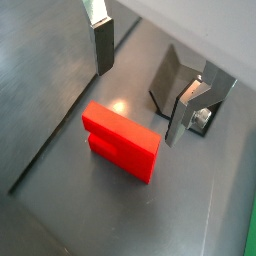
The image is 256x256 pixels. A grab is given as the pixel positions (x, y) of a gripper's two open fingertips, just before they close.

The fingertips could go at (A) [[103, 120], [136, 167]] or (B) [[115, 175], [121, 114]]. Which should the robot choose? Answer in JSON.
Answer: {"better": "B", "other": "too_narrow"}

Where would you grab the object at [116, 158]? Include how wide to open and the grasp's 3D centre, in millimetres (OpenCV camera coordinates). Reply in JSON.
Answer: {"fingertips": [[132, 187], [150, 129]], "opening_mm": 71, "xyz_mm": [24, 27, 210]}

